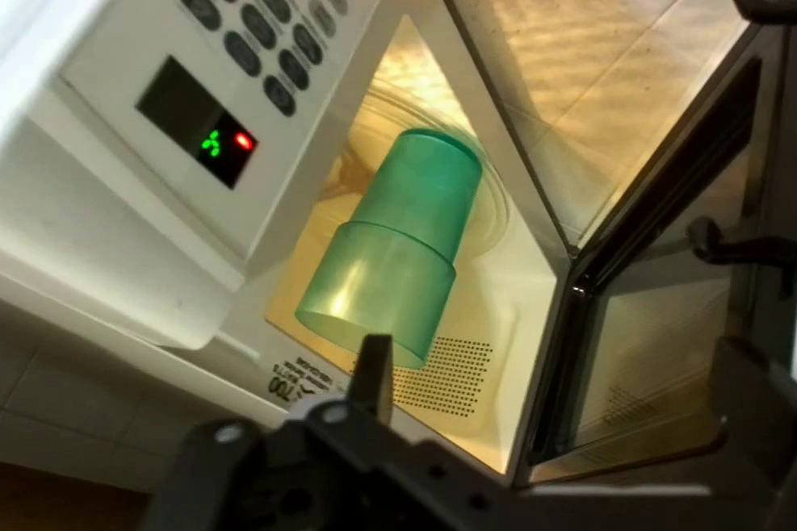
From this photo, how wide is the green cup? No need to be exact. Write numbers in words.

seven centimetres

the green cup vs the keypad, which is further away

the green cup

